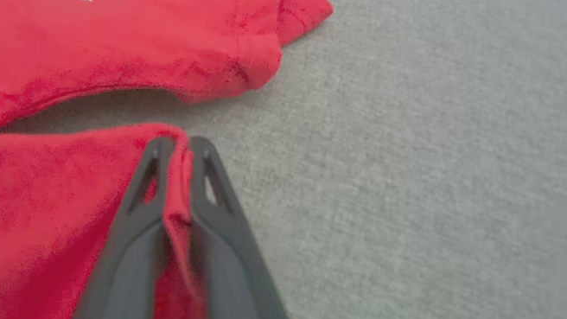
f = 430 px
The camera sees the point at (563,271) at a depth of 15.8cm.
The Euclidean distance from the point at (518,92) to the point at (470,1) measures 6.9cm.
Seen from the camera, the point at (470,1) lies at a depth of 24.6cm.
